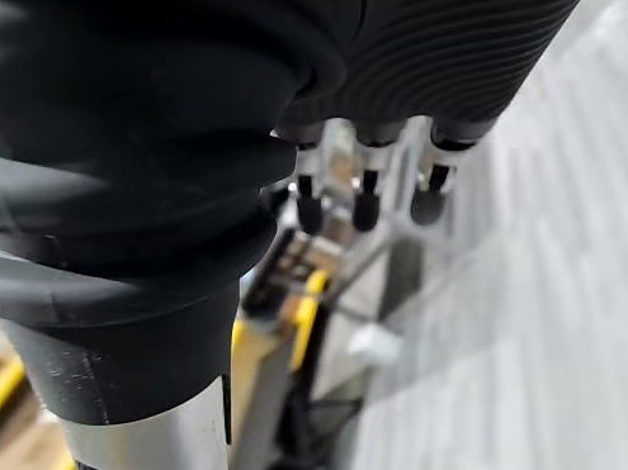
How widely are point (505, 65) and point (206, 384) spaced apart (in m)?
0.08

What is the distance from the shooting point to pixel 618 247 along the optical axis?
2.757 feet

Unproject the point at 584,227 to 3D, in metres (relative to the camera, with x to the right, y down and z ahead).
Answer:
(0.664, -0.017, 0.951)

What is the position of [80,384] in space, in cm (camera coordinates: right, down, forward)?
(-3.8, 2.4, 6.1)

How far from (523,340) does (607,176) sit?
0.45 meters

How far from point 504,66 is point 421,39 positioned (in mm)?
21

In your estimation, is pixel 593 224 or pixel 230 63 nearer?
pixel 230 63

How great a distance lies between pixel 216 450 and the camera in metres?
0.08

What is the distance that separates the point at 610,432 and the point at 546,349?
0.754 feet

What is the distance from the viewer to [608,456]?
0.65 meters

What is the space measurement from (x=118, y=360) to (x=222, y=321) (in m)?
0.02

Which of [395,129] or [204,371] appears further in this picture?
[395,129]

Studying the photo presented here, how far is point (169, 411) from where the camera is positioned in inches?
2.68

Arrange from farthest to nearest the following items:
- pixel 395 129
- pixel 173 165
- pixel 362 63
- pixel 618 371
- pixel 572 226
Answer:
pixel 572 226 > pixel 618 371 > pixel 395 129 > pixel 362 63 > pixel 173 165

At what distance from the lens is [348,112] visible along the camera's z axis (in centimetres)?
9.0

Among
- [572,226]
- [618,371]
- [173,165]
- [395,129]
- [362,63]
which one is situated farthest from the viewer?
[572,226]

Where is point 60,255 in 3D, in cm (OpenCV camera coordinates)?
(-3.3, 0.3, 5.1)

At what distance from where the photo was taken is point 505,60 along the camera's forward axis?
71 mm

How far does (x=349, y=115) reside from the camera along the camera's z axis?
0.09 meters

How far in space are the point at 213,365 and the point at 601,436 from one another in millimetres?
885

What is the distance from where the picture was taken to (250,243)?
0.06 meters

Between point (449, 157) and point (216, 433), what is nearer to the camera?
point (216, 433)

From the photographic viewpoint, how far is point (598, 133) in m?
1.07
